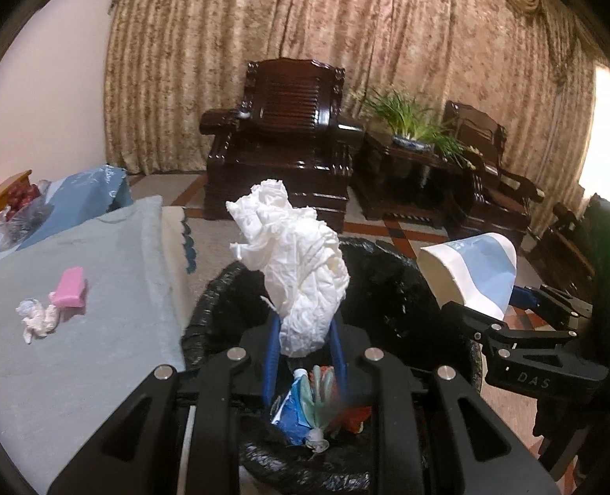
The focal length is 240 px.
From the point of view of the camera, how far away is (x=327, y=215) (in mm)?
1311

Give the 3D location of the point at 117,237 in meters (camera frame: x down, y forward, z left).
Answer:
(-0.019, 0.331, 0.329)

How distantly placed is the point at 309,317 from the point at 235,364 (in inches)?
1.70

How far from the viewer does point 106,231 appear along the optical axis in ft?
1.116

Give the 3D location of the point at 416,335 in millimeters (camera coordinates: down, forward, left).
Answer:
(133, 322, -170)

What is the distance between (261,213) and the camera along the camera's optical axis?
0.401 ft

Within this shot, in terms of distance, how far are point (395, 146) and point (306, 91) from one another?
0.754 meters

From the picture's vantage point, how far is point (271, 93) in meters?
1.480

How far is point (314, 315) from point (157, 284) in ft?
0.796

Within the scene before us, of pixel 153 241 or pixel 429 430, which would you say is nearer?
pixel 429 430

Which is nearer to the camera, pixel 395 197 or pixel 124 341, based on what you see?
pixel 124 341

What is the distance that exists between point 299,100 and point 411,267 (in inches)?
63.52

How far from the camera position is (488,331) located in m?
0.099

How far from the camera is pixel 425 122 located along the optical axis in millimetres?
1365

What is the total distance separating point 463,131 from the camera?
1587 millimetres

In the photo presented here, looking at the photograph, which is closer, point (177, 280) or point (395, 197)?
point (177, 280)

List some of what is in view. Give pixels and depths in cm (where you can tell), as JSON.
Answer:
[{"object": "crumpled white tissue wad", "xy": [298, 268], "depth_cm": 11.1}, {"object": "pale blue counter", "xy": [106, 327], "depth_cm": 20.9}, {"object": "small white scrap", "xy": [36, 319]}, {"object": "black-lined trash bin", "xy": [401, 291], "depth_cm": 33.6}]

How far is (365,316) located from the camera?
0.381 m
